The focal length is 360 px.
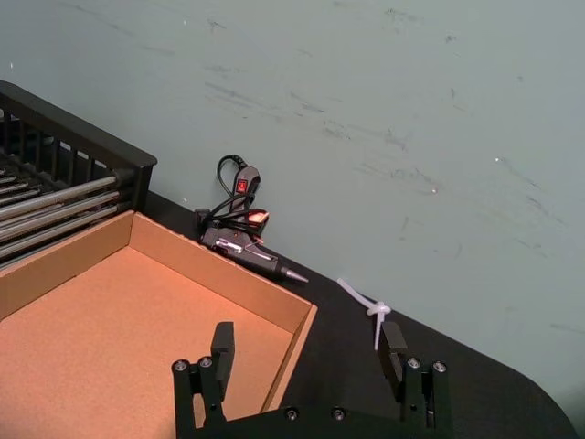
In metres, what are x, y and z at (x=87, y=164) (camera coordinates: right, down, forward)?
(-0.215, -0.063, 0.370)

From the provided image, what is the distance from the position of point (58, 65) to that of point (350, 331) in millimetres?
484

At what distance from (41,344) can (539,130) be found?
0.432 m

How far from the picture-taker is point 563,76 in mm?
300

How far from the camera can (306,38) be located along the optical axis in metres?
0.351

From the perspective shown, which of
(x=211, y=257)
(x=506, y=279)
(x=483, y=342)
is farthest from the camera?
(x=483, y=342)

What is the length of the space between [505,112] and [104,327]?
1.255 ft

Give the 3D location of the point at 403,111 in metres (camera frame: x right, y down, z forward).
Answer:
(0.105, -0.110, 0.347)

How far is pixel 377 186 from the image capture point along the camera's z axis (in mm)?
379

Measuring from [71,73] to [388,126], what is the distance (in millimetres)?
401

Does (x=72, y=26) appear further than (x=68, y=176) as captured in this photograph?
Yes

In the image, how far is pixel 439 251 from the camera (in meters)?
0.385

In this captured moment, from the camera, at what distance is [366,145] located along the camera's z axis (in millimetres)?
368

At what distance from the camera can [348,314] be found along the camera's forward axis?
394 mm

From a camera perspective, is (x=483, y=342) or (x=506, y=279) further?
(x=483, y=342)

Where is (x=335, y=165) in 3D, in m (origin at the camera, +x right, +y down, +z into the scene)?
(0.043, -0.064, 0.385)

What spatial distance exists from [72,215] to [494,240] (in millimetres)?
390

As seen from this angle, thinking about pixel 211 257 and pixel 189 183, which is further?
pixel 189 183

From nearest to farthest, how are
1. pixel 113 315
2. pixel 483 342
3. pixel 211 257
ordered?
pixel 113 315
pixel 211 257
pixel 483 342

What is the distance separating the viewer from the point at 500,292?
1.251 feet

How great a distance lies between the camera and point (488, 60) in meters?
0.312

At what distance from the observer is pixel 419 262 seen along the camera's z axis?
39.6 cm

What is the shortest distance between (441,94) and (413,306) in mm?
233
